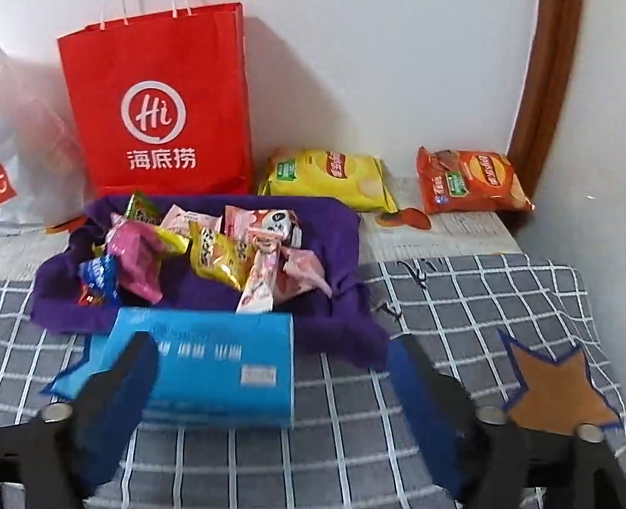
Query: Point to a red paper bag. It may not be in the frame, in which case answer "None".
Result: 158,112
Query: The spot at pixel 505,56 or the spot at pixel 54,445: which one is farther away from the camera?
Result: Seen from the camera, of the spot at pixel 505,56 and the spot at pixel 54,445 the further one is the spot at pixel 505,56.
Query: Depth difference? the spot at pixel 423,164 vs. the blue tissue pack @ 206,368. It may not be in the frame, in which case answer "None".
Result: The difference in camera distance, the spot at pixel 423,164 minus the blue tissue pack @ 206,368, is 30.5 centimetres.
